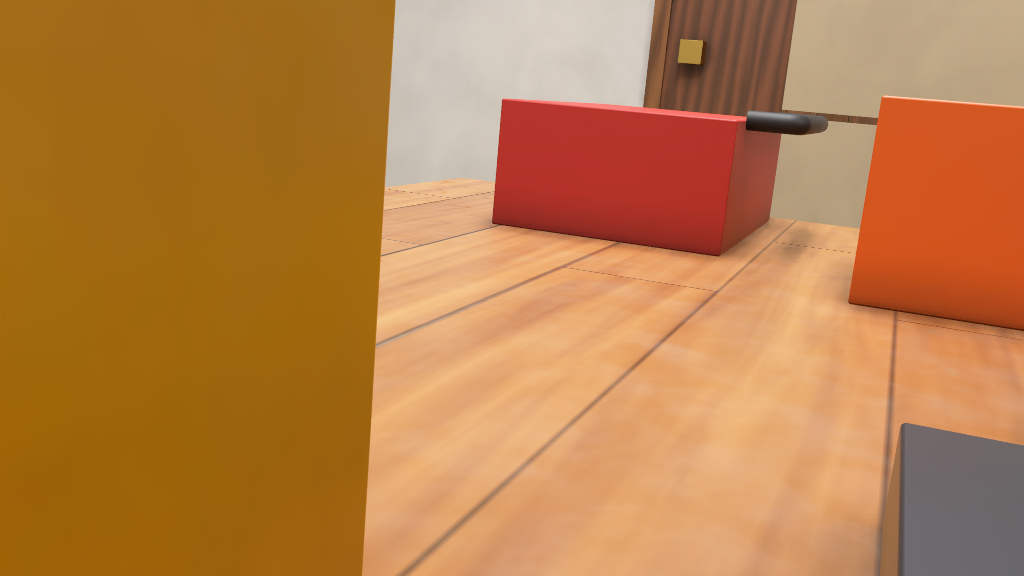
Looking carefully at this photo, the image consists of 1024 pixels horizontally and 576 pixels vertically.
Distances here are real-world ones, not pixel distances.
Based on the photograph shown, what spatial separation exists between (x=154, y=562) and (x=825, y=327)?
57.4 cm

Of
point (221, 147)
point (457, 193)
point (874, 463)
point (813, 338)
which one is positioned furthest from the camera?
point (457, 193)

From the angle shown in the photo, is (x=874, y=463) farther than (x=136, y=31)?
Yes

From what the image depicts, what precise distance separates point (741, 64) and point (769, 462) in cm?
308.1

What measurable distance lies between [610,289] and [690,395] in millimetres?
247

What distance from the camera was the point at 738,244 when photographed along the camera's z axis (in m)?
1.005

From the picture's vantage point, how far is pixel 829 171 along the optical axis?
9.335 ft

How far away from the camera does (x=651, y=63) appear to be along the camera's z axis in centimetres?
338.3

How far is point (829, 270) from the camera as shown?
890mm

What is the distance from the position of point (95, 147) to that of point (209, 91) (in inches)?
0.90

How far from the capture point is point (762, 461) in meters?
0.395

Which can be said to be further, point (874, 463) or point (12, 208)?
point (874, 463)

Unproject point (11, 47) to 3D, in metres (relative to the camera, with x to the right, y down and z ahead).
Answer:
(-0.057, -0.027, 0.108)

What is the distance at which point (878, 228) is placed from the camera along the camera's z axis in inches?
28.39

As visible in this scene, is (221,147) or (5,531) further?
(221,147)

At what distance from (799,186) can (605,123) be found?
83.03 inches

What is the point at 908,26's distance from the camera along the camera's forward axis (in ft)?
8.864

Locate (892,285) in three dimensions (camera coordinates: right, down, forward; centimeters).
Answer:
(29.0, -0.2, 72.4)

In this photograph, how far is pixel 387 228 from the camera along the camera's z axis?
0.908 meters

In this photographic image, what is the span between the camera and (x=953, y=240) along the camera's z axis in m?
0.703

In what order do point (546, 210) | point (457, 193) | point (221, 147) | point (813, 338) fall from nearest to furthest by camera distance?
1. point (221, 147)
2. point (813, 338)
3. point (546, 210)
4. point (457, 193)

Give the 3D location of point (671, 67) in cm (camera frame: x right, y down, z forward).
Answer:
(56.6, -78.3, 336.9)

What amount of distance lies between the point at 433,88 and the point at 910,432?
360.6 centimetres
